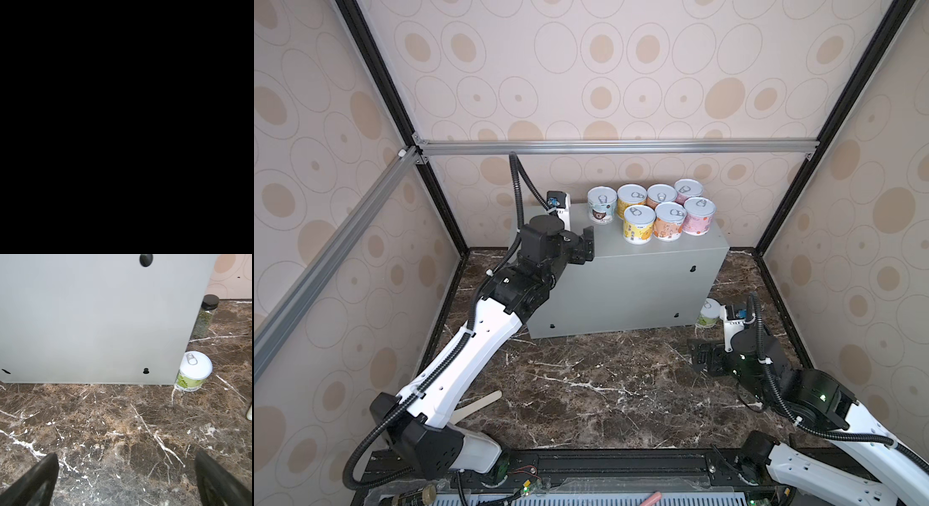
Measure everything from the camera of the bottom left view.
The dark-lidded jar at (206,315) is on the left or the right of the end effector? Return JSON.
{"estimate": "right"}
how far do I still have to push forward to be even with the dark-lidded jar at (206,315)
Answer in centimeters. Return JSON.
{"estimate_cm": 34.6}
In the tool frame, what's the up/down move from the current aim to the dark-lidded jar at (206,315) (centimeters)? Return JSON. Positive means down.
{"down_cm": -5.9}
